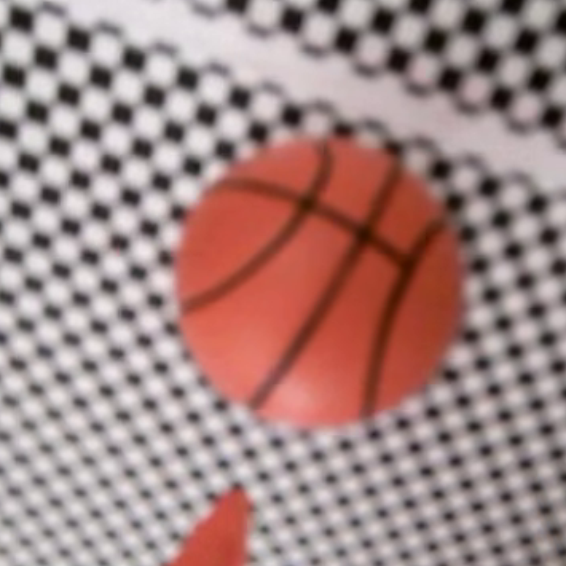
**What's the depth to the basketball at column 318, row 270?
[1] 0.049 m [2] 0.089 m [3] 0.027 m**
[2] 0.089 m

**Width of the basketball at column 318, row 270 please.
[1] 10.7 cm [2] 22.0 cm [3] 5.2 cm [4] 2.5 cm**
[3] 5.2 cm

